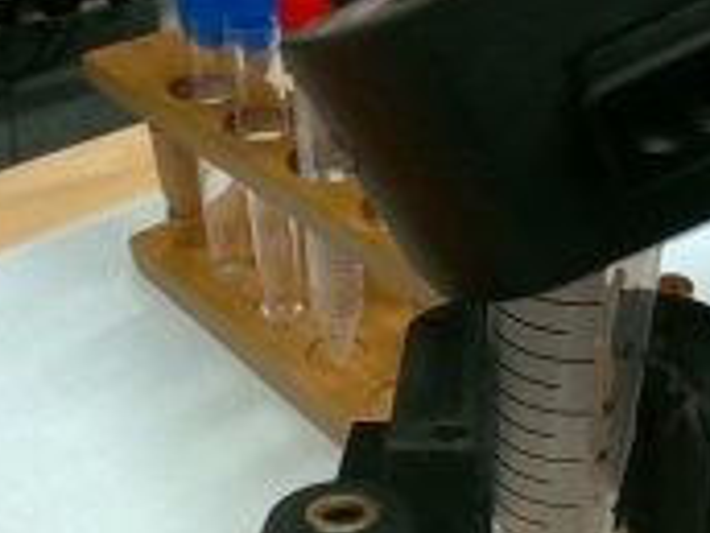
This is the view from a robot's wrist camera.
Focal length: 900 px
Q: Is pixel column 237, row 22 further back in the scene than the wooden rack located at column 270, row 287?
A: nope
